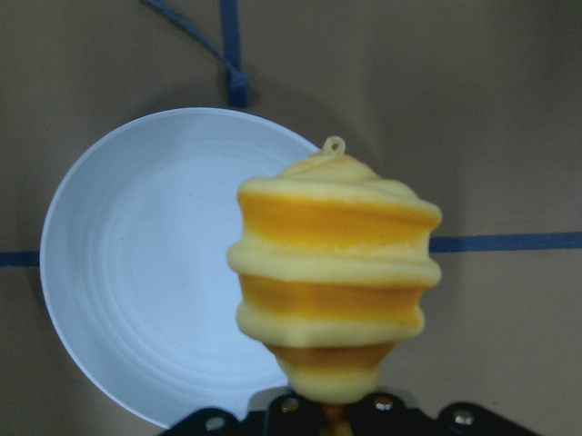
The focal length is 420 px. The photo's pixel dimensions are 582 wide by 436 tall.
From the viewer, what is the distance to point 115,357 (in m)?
0.27

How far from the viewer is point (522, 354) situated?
266 mm

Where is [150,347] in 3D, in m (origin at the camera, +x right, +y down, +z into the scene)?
(-0.093, 0.085, 0.278)

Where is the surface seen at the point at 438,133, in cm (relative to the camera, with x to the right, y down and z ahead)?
(8.2, -4.8, 23.9)

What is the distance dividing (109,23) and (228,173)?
107mm

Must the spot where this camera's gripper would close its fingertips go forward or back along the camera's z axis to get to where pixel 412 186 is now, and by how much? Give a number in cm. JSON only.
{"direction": "forward", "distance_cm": 8.6}

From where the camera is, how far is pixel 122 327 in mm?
274

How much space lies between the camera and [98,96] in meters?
0.25

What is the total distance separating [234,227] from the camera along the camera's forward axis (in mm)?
257

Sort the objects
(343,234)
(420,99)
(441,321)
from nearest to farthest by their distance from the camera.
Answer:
1. (343,234)
2. (420,99)
3. (441,321)

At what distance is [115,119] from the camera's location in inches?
9.88

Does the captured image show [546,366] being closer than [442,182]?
No

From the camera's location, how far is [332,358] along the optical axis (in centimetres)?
10.7

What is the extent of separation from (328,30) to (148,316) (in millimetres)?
206

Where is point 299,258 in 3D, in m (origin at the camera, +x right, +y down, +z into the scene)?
(0.002, 0.010, 0.101)

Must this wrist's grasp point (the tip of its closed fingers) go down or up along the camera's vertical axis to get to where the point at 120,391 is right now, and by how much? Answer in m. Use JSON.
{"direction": "down", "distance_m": 0.051}

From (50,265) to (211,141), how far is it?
12.0 cm

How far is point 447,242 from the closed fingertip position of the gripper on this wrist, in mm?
130

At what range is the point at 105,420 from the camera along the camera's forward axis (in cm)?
30.1

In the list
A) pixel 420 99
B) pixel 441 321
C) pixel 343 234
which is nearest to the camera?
pixel 343 234

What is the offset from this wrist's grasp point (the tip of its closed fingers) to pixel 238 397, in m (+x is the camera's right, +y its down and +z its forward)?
(-0.047, 0.060, 0.117)

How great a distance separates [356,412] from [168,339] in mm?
195

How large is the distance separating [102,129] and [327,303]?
0.683ft

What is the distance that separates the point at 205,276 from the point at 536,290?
203mm

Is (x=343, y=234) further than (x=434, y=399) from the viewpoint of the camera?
No

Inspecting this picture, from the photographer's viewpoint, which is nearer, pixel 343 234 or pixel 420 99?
pixel 343 234

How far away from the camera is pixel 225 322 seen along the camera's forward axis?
0.27 metres
